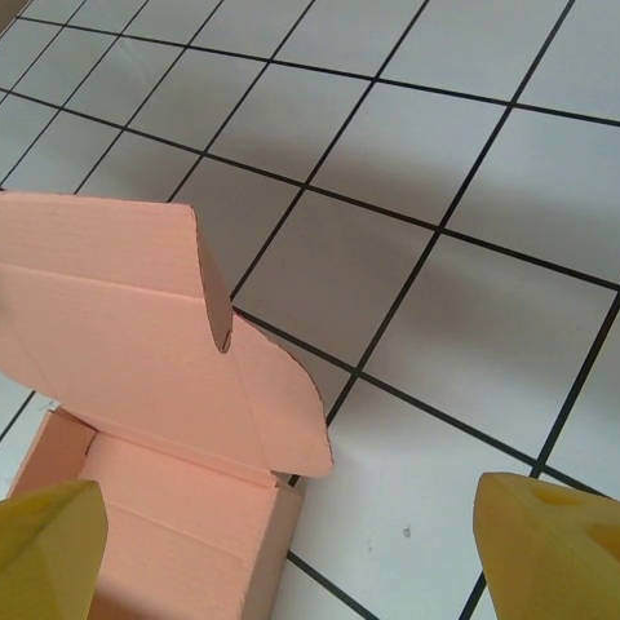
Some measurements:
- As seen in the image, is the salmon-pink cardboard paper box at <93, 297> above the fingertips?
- yes
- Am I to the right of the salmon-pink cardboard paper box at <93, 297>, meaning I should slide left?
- yes
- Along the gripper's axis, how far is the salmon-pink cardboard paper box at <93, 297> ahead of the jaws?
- 0.118 metres
